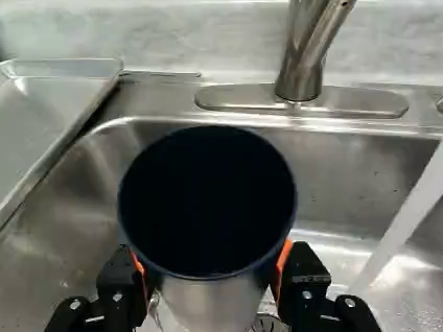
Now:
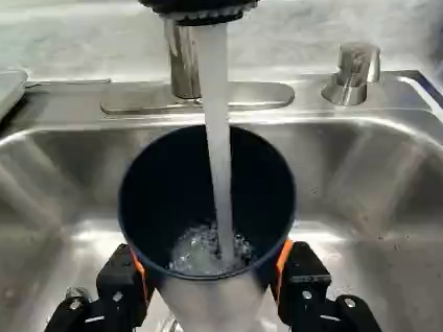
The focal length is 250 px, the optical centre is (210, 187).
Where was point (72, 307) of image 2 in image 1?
on the gripper
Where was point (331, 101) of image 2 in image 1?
out of view
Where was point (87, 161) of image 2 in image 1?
hidden
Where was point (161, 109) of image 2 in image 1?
[261, 108]
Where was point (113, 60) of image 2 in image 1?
[207, 54]
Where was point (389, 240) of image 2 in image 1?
out of view
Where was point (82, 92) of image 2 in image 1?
[172, 84]
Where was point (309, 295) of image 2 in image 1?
on the gripper
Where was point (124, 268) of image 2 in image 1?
on the gripper
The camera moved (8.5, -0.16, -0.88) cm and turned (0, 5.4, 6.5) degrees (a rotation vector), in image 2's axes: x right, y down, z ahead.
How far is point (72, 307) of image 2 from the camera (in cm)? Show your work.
In image 1: it moves with the camera, so can't triangulate
Depth ≈ 11.7 cm
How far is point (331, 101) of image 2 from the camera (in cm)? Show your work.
In image 1: out of view, so can't triangulate
Depth ≈ 31.5 cm
